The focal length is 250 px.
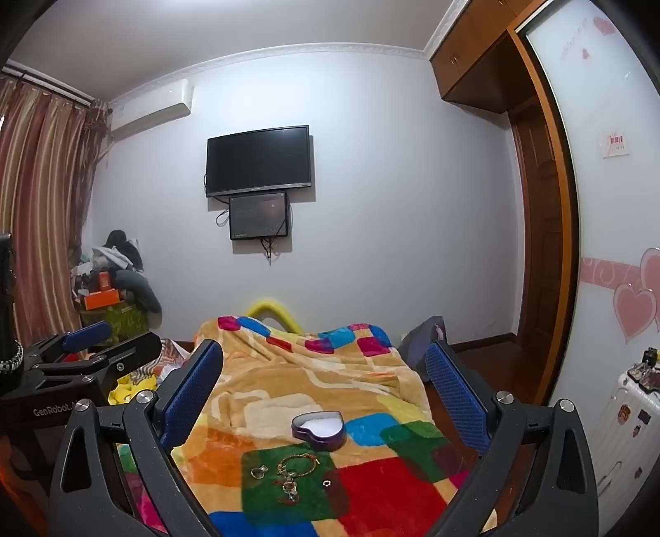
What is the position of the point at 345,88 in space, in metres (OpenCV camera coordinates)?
(0.178, -1.366, 1.523)

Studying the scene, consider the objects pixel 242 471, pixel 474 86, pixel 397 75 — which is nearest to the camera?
pixel 242 471

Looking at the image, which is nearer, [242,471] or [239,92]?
[242,471]

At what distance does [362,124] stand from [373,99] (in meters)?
0.249

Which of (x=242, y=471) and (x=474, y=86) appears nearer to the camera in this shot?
(x=242, y=471)

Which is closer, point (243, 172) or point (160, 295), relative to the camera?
point (243, 172)

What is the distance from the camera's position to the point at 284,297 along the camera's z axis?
1.726 metres

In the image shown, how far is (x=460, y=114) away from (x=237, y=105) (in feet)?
5.762

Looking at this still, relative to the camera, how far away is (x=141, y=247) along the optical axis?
5.479 ft

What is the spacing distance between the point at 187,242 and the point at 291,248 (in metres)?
0.786

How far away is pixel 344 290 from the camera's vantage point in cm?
171.9

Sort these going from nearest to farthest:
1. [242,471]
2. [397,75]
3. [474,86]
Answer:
[242,471] → [474,86] → [397,75]

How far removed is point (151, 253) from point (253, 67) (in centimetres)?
168.9

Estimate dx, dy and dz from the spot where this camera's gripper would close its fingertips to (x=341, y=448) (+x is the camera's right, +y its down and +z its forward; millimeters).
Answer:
(34, 271, 243)

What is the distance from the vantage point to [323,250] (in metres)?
1.683

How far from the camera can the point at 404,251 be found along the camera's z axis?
5.521ft

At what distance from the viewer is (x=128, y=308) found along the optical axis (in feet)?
4.813

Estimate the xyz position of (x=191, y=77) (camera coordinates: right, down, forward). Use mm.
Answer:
(-1108, -1675, 1477)

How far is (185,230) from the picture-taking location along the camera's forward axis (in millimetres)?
1660

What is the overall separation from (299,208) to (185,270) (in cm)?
95.5

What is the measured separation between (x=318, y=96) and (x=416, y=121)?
0.739 metres

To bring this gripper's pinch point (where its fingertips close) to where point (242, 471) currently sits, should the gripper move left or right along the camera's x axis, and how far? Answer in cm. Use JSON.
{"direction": "left", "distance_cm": 12.5}

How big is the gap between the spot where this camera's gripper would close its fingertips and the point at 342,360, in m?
0.821

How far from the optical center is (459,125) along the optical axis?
1.552m

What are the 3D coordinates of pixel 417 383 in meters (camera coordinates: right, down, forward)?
(0.288, 0.330, 0.678)

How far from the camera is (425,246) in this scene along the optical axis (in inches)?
66.10

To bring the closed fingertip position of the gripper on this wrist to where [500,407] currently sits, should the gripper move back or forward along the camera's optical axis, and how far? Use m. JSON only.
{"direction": "back", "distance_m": 0.062}
